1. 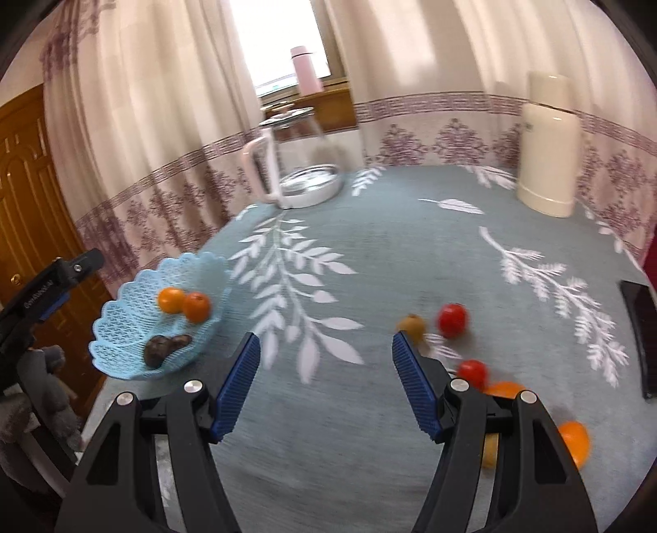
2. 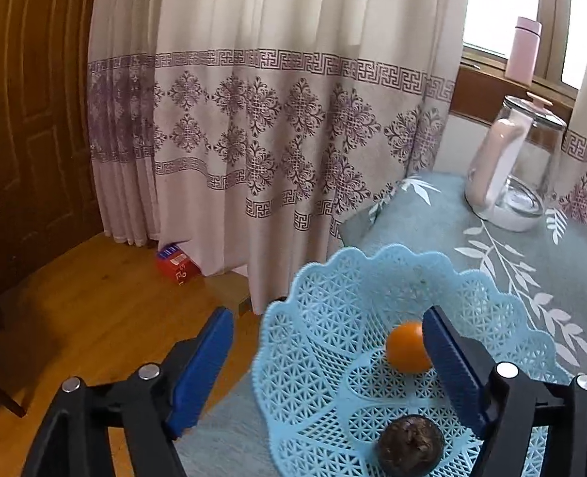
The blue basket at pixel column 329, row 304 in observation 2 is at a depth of 20.0 cm.
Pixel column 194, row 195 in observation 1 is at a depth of 72.4 cm.
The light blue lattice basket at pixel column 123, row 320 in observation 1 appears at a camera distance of 26.8 cm.
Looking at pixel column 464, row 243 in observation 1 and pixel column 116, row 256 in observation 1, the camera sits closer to pixel column 464, row 243 in observation 1.
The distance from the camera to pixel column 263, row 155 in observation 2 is 73.4 cm.
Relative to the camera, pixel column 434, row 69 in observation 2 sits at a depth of 49.1 cm.
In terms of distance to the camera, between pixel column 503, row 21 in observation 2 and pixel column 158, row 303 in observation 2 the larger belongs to pixel column 158, row 303 in observation 2.
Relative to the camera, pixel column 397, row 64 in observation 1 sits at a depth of 42.8 cm.
